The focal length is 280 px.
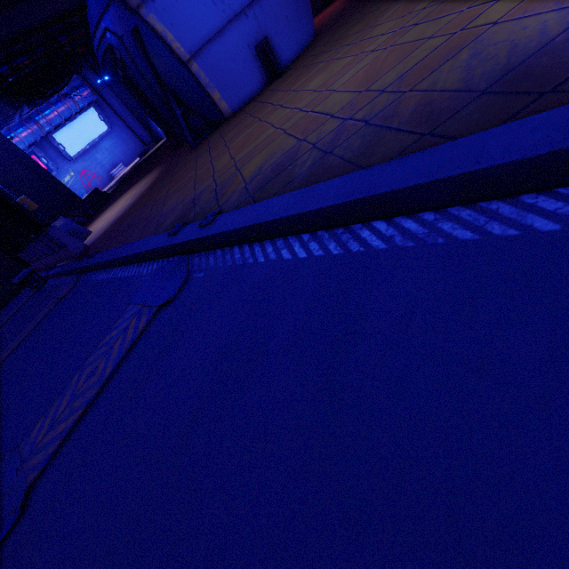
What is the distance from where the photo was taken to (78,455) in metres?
2.12

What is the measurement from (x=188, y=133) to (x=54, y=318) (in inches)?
261

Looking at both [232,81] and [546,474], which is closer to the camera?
[546,474]

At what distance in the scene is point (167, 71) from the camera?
8047mm

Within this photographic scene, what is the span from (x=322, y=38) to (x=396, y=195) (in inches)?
375

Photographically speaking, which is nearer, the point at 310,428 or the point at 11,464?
the point at 310,428

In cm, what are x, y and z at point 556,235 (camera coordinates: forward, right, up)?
(117, 112, 20)

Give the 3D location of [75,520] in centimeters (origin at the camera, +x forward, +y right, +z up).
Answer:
(171, -126, -142)

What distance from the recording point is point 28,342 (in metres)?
5.51

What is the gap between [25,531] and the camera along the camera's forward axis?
1.91 metres

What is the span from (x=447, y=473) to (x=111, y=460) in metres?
2.00

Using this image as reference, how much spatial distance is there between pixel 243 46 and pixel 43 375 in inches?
357

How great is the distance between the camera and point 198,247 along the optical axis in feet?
11.0

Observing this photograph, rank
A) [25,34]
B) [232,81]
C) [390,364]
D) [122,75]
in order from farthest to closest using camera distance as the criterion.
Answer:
[25,34] → [122,75] → [232,81] → [390,364]

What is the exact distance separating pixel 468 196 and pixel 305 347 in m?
1.19

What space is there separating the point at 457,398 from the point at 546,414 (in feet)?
0.76

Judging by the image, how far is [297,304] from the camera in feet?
5.93

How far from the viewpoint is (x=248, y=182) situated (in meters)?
3.63

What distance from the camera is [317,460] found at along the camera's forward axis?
1145 millimetres

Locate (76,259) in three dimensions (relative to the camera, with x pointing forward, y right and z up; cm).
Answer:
(834, -609, 74)

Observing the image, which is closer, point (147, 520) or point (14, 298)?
point (147, 520)

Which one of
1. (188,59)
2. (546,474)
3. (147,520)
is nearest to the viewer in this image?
(546,474)

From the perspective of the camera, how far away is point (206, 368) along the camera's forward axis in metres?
1.92
